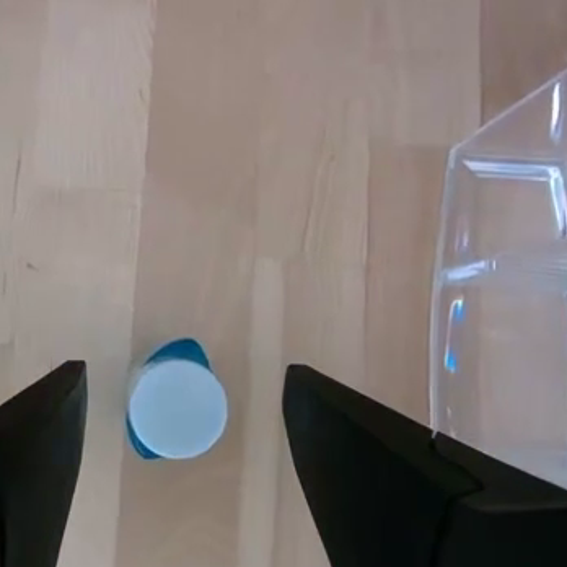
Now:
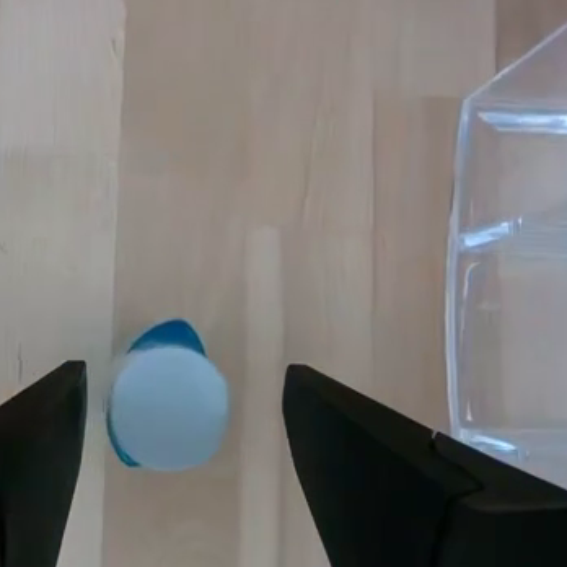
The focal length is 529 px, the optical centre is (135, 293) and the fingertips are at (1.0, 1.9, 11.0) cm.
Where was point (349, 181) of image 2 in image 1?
[345, 220]
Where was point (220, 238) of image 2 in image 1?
[229, 267]
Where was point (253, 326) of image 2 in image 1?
[255, 344]
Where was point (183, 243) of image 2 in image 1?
[195, 270]
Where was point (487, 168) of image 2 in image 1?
[470, 210]
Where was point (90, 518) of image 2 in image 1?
[105, 508]
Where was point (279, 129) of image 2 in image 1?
[284, 174]
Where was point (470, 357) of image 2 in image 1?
[450, 378]
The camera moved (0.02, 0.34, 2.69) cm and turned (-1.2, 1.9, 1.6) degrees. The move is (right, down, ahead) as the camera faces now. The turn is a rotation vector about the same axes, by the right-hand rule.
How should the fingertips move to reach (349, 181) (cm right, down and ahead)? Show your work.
Match in image 1: (345, 220)
Lens distortion: small
Without the rotation = (345, 220) rotated by (1.2, -1.9, -1.6) degrees = (323, 204)
Shift in x = 323 - 349 = -26 px
Pixels from centre = 323 - 135 = 188 px
Depth = (focal length · move right - pixels from centre · move ahead) / shift = (529 · 0.02 - 188 · 2.69) / (-26) = (10.58 - 505.72) / (-26) = -495.14 / (-26) = 19.0 cm
Right of the camera = (x - centre x) · depth / focal length = (349 - 135) · 19.0 / 529 = 7.7 cm
Down from the camera = (y - centre y) · depth / focal length = (181 - 293) · 19.0 / 529 = -4.0 cm
From the fingertips = (right, down, depth) - fingertips = (7.7, -4.0, 19.0) - (1.0, 1.9, 11.0) = (6.7, -5.9, 8.0) cm
Would closing now pinch that exact spot? no
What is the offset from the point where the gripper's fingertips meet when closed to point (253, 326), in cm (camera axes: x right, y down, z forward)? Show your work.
Match in image 1: (255, 344)
Lens distortion: small
Without the rotation = (255, 344) rotated by (1.2, -1.9, -1.6) degrees = (238, 329)
Shift in x = 238 - 253 = -15 px
Pixels from centre = 238 - 135 = 103 px
Depth = (focal length · move right - pixels from centre · move ahead) / shift = (529 · 0.02 - 103 · 2.69) / (-15) = (10.58 - 277.07) / (-15) = -266.49 / (-15) = 17.8 cm
Right of the camera = (x - centre x) · depth / focal length = (253 - 135) · 17.8 / 529 = 4.0 cm
Down from the camera = (y - centre y) · depth / focal length = (326 - 293) · 17.8 / 529 = 1.1 cm
From the fingertips = (right, down, depth) - fingertips = (4.0, 1.1, 17.8) - (1.0, 1.9, 11.0) = (3.0, -0.8, 6.8) cm
Would closing now pinch that exact spot? no
